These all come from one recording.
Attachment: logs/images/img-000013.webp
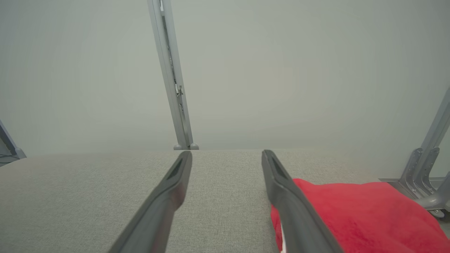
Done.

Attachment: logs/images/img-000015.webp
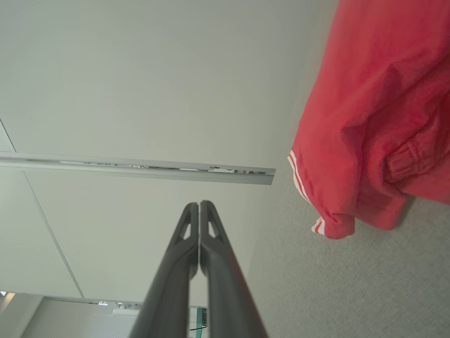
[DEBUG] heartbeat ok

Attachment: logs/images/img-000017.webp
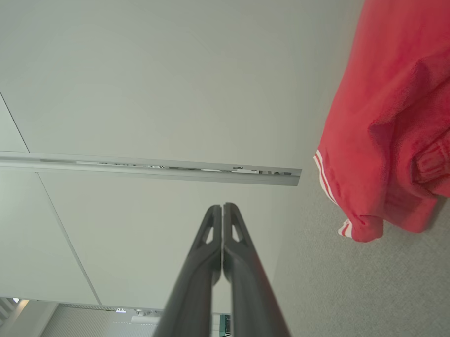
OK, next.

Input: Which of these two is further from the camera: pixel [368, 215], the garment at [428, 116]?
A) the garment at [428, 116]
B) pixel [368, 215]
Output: B)
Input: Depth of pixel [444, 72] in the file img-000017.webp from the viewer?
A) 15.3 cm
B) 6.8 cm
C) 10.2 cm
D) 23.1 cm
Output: A)
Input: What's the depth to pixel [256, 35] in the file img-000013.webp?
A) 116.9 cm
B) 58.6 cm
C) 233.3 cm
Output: B)
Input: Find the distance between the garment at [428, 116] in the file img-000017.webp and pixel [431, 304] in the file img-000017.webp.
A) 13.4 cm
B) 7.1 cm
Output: A)
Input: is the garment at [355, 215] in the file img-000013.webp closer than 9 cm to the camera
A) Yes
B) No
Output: B)
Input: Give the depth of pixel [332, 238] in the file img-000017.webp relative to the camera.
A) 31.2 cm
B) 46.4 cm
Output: A)
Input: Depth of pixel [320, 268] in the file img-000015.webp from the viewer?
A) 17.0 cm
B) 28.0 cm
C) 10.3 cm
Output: B)
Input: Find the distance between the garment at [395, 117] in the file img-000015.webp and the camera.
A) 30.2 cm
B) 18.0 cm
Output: B)
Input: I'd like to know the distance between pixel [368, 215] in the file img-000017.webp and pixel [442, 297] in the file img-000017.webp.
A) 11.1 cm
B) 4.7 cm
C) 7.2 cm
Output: C)
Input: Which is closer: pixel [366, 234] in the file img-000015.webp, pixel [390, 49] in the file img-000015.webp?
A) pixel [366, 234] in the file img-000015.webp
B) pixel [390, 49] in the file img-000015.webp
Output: B)
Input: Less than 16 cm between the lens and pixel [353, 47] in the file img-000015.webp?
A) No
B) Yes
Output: A)
